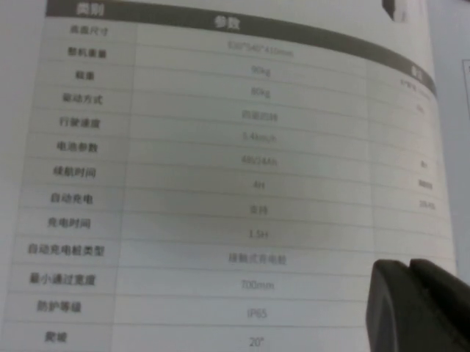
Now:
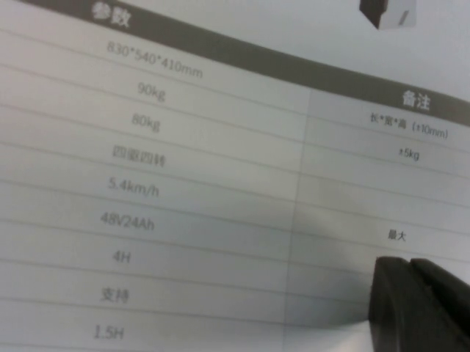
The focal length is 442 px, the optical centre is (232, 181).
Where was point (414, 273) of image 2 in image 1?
on the gripper
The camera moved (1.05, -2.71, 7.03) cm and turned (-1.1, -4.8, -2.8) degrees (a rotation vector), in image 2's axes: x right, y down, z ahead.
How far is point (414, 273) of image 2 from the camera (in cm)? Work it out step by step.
Match in image 1: it moves with the camera, so can't triangulate
Depth ≈ 10.1 cm
